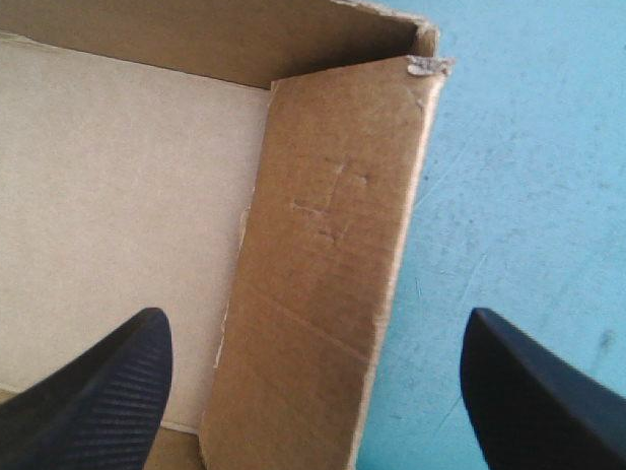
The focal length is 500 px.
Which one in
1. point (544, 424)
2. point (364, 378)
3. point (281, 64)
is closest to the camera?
point (544, 424)

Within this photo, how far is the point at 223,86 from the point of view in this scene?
251 millimetres

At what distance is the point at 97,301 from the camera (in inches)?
10.05

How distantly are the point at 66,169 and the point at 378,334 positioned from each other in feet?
0.637

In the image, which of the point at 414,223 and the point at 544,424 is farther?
the point at 414,223

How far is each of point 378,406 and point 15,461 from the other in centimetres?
21.5

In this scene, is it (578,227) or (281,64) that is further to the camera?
(578,227)

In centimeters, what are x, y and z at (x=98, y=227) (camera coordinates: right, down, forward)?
(-10.8, -0.4, 25.4)

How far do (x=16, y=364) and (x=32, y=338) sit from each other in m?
0.015

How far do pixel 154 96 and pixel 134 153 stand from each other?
0.031 m

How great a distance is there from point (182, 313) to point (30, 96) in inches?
5.25

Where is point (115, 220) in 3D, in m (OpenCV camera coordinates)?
(-0.100, -0.007, 0.254)

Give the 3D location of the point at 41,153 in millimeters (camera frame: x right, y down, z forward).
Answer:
(-137, -41, 253)

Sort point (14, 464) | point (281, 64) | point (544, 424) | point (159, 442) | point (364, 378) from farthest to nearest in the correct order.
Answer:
point (159, 442) → point (281, 64) → point (364, 378) → point (544, 424) → point (14, 464)

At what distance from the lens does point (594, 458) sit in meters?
0.071

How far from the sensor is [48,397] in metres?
0.081

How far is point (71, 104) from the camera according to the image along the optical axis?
0.826 ft

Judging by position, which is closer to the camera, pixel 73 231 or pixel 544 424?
pixel 544 424

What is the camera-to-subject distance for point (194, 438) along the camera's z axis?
0.831ft

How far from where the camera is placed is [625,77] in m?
0.249

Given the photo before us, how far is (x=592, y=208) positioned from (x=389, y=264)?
0.169m

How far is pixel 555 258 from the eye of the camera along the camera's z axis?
25.4 centimetres

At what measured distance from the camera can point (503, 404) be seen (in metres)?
0.101
